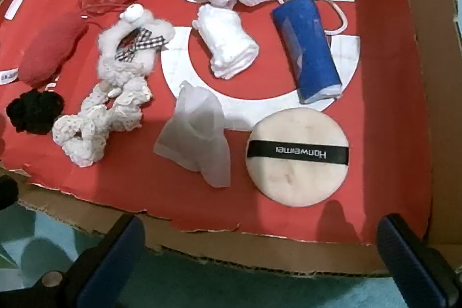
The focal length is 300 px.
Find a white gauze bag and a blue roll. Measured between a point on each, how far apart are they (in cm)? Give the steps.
White gauze bag: pixel (197, 133), depth ≈ 15.2 cm
Blue roll: pixel (307, 48), depth ≈ 17.0 cm
Offset in the image plane ≈ 7.8 cm
Depth offset = 17.0 - 15.2 = 1.8 cm
Distance = √(offset in the image plane² + depth offset²) = √(7.8² + 1.8²) = 8.0 cm
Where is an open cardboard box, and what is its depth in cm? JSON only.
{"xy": [449, 67], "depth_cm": 10.9}
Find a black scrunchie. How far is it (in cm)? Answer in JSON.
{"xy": [36, 112], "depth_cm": 17.1}
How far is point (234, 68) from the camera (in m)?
0.179
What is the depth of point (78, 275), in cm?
6.6
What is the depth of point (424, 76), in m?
0.140
